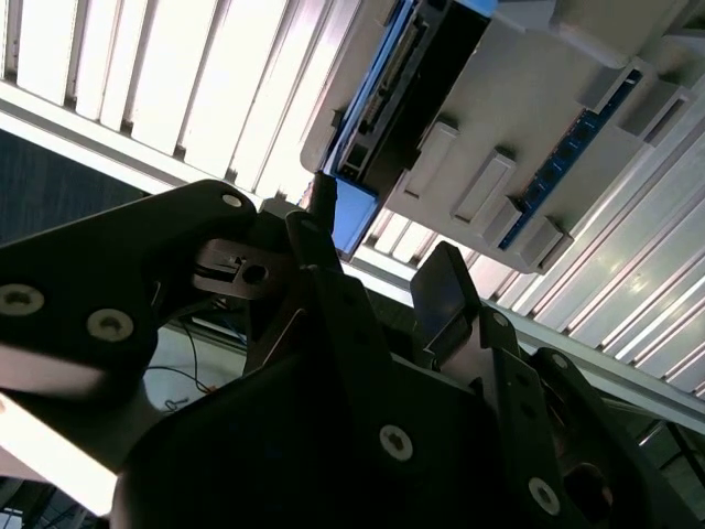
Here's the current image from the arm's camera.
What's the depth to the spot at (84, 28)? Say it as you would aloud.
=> twenty-eight centimetres
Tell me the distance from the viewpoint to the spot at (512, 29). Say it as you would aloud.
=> twenty-six centimetres
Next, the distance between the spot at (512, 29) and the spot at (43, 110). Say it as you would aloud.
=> thirty-two centimetres
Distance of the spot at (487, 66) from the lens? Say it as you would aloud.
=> twenty-seven centimetres
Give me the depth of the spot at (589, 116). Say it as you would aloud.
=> twenty-eight centimetres
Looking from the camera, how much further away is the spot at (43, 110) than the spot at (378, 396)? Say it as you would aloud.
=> twenty-four centimetres
